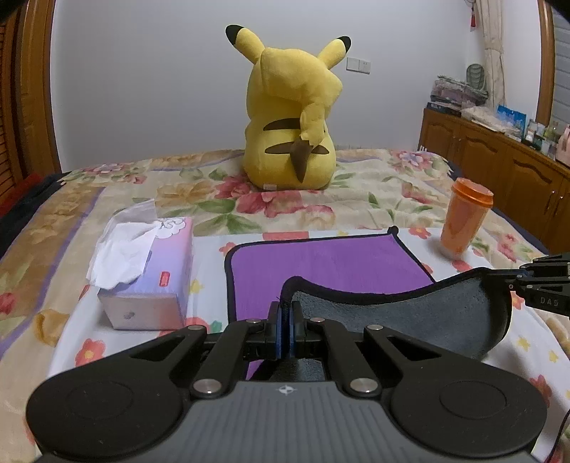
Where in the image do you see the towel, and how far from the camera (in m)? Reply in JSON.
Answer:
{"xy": [320, 263], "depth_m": 0.375}

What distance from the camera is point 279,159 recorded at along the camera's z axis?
1.886 feet

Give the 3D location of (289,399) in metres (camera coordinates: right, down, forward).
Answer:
(0.000, 0.036, 0.055)

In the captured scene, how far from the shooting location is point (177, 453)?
1.39 inches

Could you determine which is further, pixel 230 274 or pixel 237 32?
pixel 237 32

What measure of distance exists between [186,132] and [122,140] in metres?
0.42

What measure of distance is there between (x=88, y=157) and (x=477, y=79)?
2.84m

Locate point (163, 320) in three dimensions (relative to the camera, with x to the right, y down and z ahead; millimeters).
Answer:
(-130, 78, 250)

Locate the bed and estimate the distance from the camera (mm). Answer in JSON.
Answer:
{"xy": [374, 192], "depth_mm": 667}

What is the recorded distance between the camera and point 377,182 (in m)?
0.74

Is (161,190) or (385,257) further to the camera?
(161,190)

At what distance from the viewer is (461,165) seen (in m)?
1.39

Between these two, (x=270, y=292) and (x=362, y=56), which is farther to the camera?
(x=362, y=56)

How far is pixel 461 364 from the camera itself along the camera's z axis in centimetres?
6.1

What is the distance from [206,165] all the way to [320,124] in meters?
0.38

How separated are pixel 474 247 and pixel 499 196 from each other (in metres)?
1.04

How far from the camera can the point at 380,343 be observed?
80mm

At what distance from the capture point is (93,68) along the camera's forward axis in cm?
96.8

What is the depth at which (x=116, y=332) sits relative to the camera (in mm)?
242
